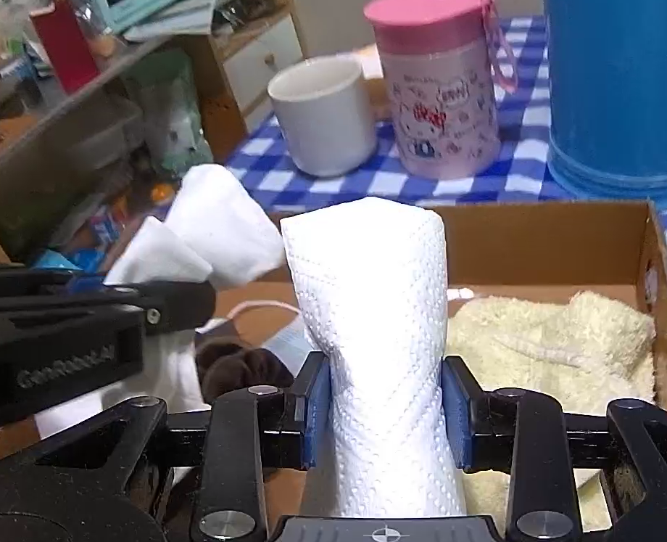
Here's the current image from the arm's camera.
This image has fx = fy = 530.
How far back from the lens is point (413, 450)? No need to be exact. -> It's 0.12 m away.
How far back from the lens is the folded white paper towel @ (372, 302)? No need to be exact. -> It's 0.13 m away.
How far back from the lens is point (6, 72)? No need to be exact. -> It's 0.75 m away.
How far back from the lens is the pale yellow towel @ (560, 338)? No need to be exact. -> It's 0.22 m away.
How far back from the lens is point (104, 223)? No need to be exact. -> It's 0.99 m away.
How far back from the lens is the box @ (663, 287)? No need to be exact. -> It's 0.22 m away.
